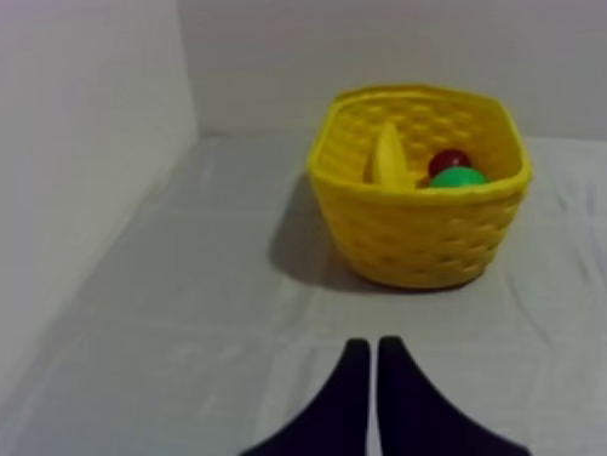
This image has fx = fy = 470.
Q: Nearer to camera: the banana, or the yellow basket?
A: the yellow basket
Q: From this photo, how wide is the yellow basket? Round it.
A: 17 cm
